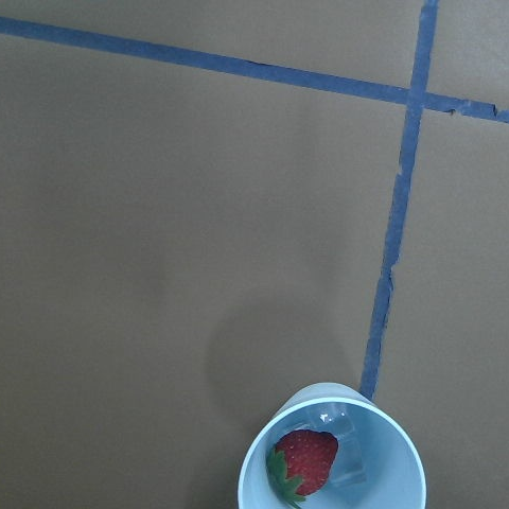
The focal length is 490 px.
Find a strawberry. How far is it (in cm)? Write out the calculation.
Position in the image: (300, 460)
Opposite edges: (275, 488), (329, 434)
Size in the image = sqrt((329 - 275)**2 + (488 - 434)**2) = 76 px
Actual size ~ 3.9 cm
Distance = focal length * actual size / size in the image = 490 * 3.9 / 76 = 25.1 cm
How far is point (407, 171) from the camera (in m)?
0.294
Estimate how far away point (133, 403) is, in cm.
28.2
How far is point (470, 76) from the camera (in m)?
0.298
